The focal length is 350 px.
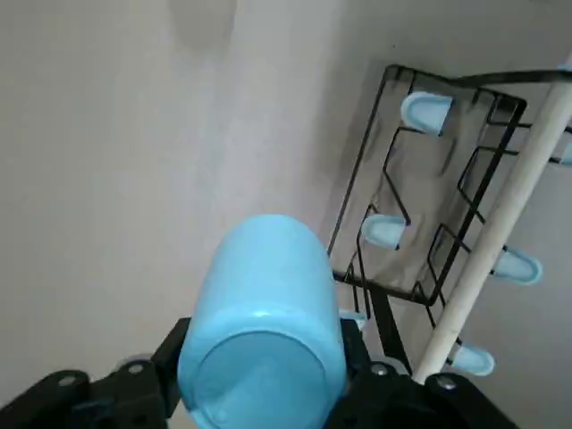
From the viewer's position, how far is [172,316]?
43.7 cm

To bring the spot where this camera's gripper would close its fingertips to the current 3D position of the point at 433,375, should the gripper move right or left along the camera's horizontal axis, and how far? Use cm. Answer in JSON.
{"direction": "right", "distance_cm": 5.1}

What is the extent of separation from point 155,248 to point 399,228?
30.0cm

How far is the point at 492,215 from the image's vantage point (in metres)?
0.189

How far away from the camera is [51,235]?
0.415 metres

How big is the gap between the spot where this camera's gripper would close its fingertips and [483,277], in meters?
0.128

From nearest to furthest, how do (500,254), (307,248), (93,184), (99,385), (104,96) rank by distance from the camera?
1. (99,385)
2. (307,248)
3. (500,254)
4. (104,96)
5. (93,184)

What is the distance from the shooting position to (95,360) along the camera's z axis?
1.542 feet

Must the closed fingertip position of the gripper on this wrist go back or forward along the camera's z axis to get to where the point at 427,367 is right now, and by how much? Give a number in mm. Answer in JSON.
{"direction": "forward", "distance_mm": 64}

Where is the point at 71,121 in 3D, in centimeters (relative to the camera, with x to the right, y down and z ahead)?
(-23.3, -10.5, 37.0)

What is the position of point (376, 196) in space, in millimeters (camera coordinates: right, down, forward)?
(94, -25, 366)

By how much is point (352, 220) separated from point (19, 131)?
0.378m

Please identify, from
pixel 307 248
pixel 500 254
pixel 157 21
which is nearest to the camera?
pixel 307 248

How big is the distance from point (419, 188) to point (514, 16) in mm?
170

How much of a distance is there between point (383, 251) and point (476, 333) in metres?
0.154

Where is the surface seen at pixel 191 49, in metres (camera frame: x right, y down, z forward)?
(-0.094, -0.166, 0.337)

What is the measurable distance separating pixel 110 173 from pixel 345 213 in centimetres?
26.4

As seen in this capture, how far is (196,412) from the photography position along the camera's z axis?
0.377 ft

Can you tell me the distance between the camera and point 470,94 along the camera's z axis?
328 millimetres

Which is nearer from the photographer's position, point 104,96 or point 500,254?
point 500,254

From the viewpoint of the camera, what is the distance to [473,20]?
30.9 cm

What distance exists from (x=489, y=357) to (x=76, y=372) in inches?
9.57

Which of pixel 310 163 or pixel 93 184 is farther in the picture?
pixel 93 184

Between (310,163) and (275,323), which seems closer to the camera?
(275,323)

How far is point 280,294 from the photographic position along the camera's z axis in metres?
0.117

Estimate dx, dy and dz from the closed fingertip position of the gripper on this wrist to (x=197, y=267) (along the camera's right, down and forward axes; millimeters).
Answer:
(-99, 7, 256)

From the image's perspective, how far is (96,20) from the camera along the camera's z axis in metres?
0.336
